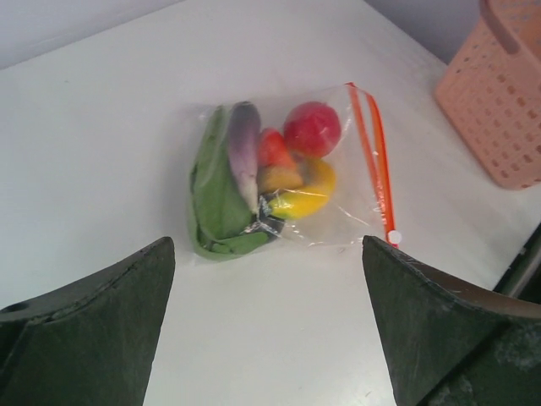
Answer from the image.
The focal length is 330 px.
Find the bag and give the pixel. 351,203
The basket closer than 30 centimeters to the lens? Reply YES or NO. NO
